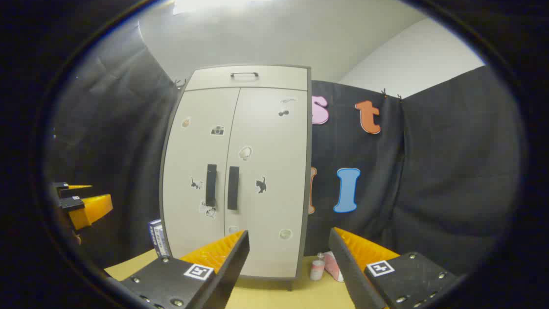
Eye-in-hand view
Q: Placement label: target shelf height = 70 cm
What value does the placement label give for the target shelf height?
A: The label gives a target shelf height of 70 cm.
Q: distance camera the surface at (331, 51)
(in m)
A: 1.500 metres
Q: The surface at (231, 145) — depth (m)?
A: 0.500 metres
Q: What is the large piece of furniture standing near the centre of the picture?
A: A white two-door cabinet
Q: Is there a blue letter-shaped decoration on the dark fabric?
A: Yes, there is.
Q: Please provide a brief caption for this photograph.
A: Robot gripper facing a sticker-decorated cabinet
